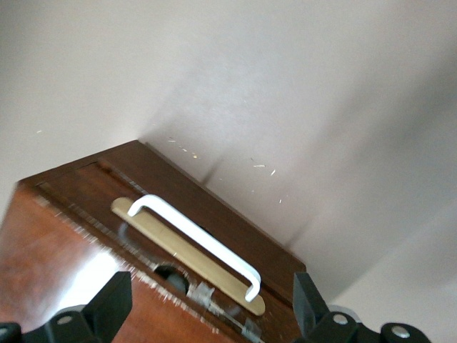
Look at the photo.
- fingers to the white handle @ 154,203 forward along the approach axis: 13.0cm
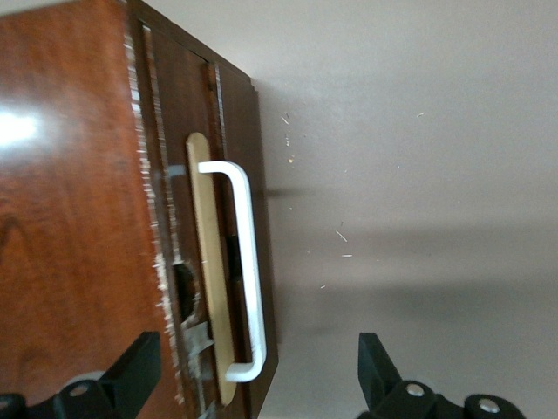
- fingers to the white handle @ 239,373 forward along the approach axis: 8.2cm
